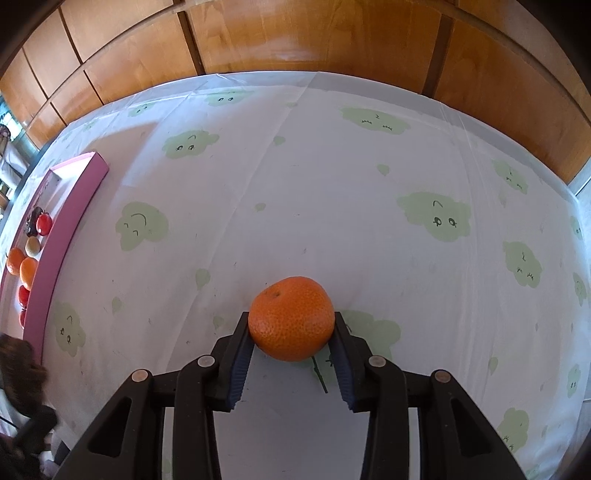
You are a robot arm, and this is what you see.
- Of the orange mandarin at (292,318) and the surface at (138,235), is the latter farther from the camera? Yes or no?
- Yes.
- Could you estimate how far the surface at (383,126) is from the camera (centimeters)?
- About 18.6 centimeters from the camera.
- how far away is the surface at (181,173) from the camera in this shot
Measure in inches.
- The camera is 7.0 inches from the surface at (181,173).
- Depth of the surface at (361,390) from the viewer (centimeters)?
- It's about 6.6 centimeters away.
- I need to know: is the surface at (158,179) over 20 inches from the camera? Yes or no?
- No.
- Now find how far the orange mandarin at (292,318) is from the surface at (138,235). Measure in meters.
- Straight line: 0.147 meters.
